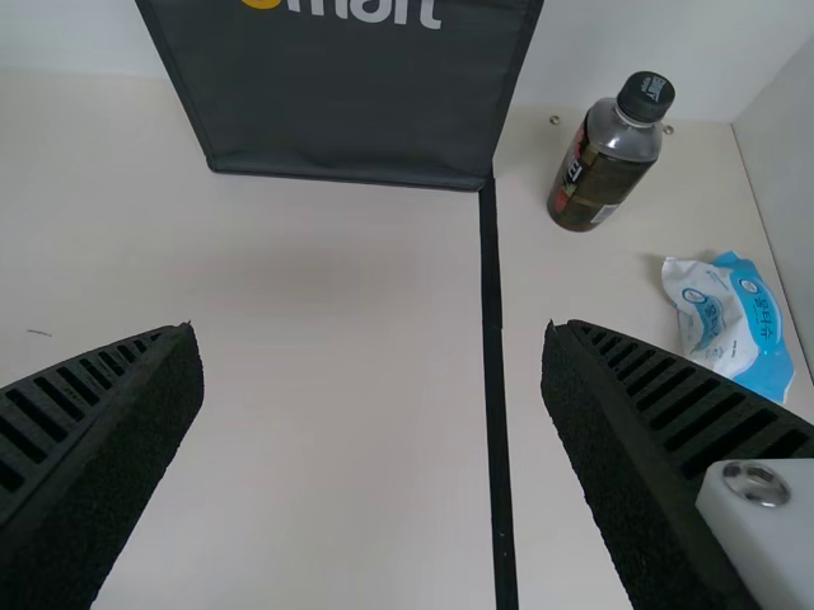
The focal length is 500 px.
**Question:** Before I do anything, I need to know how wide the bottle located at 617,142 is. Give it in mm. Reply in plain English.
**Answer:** Edge to edge, the bottle located at 617,142 spans 69 millimetres.

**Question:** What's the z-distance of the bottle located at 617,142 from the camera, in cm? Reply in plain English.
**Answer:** In camera coordinates, the bottle located at 617,142 has a depth of 41.5 centimetres.

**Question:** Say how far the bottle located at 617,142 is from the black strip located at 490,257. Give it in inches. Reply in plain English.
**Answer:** Measured in 3D, the distance from the bottle located at 617,142 to the black strip located at 490,257 is 6.2 inches.

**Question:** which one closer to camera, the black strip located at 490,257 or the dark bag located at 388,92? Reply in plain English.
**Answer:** Of the two, the black strip located at 490,257 and the dark bag located at 388,92, the one nearest the camera is the dark bag.

